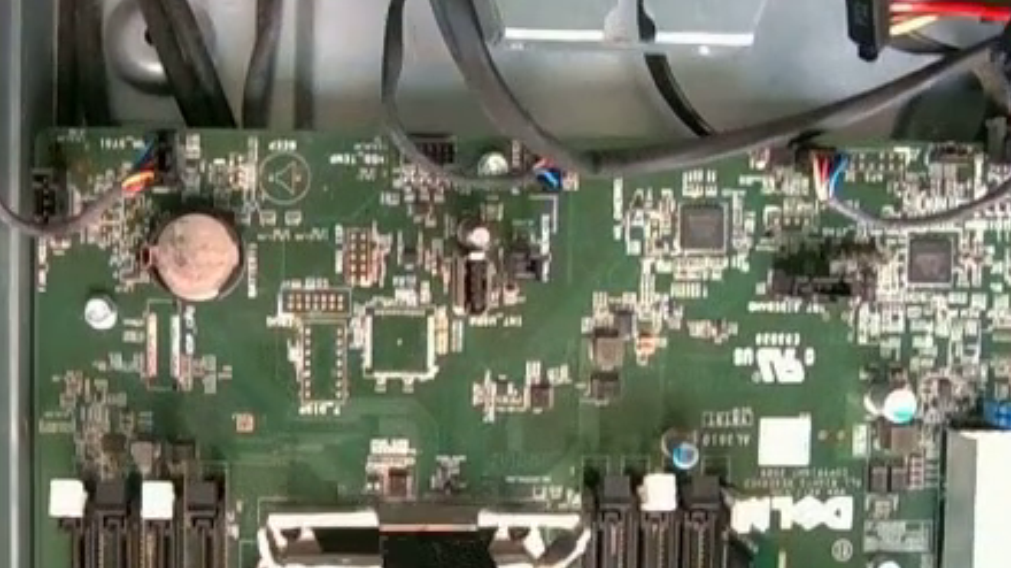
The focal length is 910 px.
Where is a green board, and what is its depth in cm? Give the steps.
Pixel: (642, 323)
Opposite edges: (36, 339), (941, 450)
Size in the image = sqrt((941 - 36)^2 + (450 - 339)^2) = 912 px
Physical size ≈ 22.6 cm
Depth = focal length * physical size / size in the image = 910 * 22.6 / 912 = 22.6 cm
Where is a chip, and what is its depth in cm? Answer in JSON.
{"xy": [704, 219], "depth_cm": 22.2}
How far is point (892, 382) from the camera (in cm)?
22.2
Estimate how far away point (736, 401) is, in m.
0.224
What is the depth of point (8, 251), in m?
0.209
